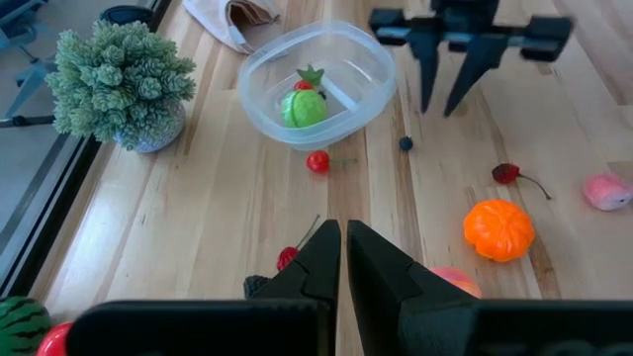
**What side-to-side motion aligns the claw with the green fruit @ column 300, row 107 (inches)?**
left 1.3

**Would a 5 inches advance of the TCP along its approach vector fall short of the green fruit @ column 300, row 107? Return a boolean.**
true

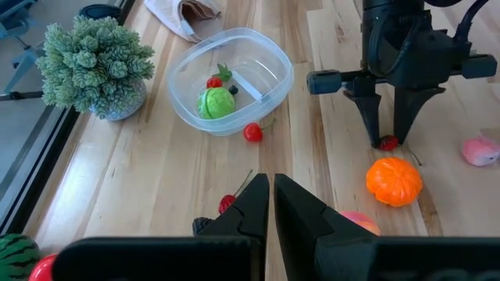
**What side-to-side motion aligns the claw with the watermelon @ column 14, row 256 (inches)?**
left 11.5

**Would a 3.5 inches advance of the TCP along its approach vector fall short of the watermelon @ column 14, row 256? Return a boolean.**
true

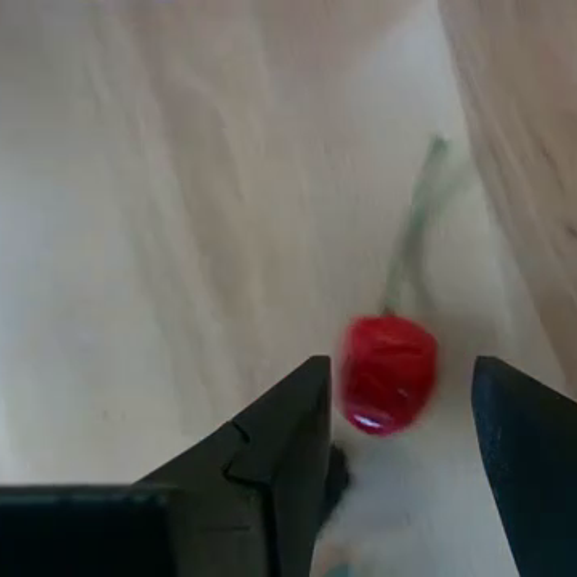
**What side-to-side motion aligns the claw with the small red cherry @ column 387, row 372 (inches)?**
left 0.2

